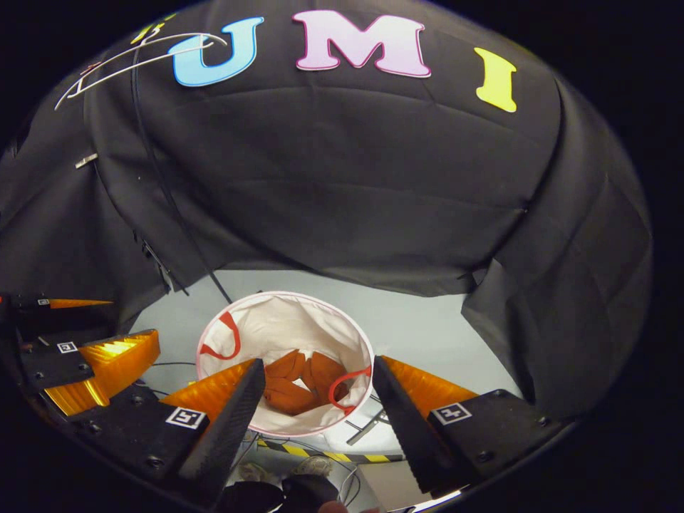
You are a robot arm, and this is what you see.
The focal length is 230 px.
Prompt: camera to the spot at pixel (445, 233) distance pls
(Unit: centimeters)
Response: approx. 83.4 cm

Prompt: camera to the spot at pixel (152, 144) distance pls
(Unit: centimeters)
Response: approx. 47.5 cm

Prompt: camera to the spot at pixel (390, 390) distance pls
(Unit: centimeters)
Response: approx. 10.5 cm

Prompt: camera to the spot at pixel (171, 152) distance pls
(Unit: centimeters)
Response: approx. 52.1 cm

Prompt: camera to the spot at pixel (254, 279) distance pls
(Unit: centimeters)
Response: approx. 104.7 cm

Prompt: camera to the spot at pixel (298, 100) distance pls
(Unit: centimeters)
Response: approx. 45.6 cm

